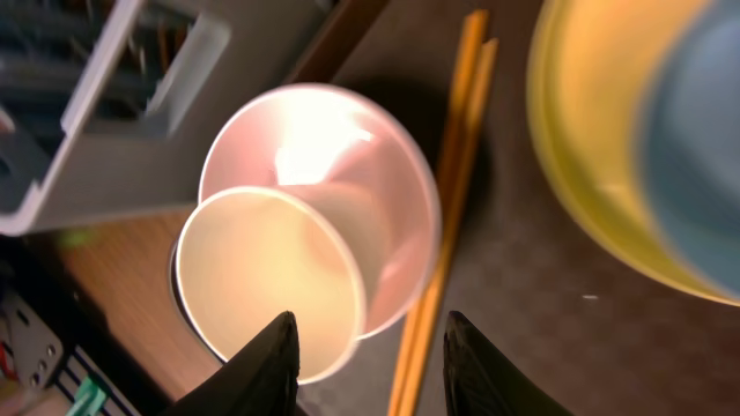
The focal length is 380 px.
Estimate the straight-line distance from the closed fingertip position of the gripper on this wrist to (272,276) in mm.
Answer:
80

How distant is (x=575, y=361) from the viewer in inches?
7.44

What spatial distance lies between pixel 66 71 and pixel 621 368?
372 millimetres

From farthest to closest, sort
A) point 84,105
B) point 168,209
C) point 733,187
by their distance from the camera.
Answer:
point 168,209 → point 733,187 → point 84,105

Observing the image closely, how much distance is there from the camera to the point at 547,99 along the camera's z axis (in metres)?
0.164

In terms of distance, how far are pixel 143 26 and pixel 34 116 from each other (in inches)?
5.58

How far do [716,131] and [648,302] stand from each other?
0.262 ft

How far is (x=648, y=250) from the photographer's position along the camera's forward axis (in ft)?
0.539

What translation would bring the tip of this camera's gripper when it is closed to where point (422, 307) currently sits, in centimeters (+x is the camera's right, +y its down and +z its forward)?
(3.1, 2.1, 11.1)

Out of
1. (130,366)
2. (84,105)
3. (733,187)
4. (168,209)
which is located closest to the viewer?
(84,105)

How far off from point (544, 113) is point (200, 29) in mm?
149

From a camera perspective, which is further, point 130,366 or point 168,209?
point 130,366

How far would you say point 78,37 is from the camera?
23.7 centimetres

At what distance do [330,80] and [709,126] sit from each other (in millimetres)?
173

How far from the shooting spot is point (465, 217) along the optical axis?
0.636 ft

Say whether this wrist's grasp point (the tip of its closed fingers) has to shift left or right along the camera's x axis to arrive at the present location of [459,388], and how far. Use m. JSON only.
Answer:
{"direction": "right", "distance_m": 0.020}

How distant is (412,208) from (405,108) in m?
0.060

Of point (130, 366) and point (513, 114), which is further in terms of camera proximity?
point (130, 366)

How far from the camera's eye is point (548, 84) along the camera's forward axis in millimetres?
163

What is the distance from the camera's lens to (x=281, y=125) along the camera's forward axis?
0.180 metres

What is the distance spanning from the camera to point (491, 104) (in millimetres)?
181

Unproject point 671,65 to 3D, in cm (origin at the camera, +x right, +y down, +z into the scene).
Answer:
(12.6, -5.8, 15.4)

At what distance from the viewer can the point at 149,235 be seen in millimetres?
267

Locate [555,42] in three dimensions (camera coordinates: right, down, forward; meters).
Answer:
(0.080, -0.070, 0.158)

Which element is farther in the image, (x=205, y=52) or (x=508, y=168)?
(x=508, y=168)

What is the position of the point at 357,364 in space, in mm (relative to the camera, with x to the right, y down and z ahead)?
(-5, 96, 228)

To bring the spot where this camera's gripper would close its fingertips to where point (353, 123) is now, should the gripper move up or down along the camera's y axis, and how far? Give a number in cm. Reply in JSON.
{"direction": "up", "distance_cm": 7.2}
